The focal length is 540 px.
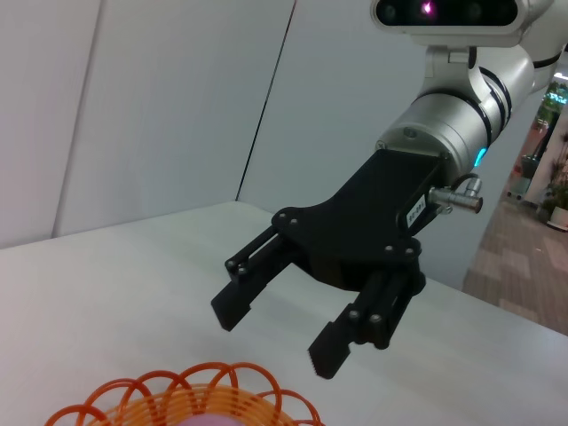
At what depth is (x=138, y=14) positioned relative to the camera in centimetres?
54.0

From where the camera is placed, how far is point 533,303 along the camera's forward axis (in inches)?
104.70

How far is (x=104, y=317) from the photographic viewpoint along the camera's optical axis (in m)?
0.43

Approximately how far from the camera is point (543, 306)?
8.666ft

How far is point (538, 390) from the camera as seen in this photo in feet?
1.81

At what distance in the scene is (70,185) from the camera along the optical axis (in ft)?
1.78

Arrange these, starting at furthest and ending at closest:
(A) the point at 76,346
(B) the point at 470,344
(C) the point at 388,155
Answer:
(B) the point at 470,344 > (A) the point at 76,346 > (C) the point at 388,155

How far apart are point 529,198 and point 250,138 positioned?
4.21 metres

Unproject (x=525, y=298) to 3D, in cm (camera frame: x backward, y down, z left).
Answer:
(-268.4, 40.9, -121.7)

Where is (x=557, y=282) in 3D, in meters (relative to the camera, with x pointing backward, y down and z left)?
(-3.200, 0.394, -1.638)

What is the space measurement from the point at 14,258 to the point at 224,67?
0.38 meters

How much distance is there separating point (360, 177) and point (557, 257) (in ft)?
13.74

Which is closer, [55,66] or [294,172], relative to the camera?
[55,66]

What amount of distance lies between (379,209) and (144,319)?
256 mm

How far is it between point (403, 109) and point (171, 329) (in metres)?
0.53

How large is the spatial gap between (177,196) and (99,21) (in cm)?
28.3

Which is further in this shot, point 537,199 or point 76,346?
point 537,199

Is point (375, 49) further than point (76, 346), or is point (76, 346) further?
point (375, 49)

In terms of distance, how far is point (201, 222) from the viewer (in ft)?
2.43

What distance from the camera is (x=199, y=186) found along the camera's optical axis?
78.1 cm

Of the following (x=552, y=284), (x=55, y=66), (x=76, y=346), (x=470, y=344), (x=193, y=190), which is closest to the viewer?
(x=76, y=346)

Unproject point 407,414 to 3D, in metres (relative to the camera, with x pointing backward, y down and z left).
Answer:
(-0.433, 0.158, -0.103)

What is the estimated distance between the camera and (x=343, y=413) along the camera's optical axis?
0.41m
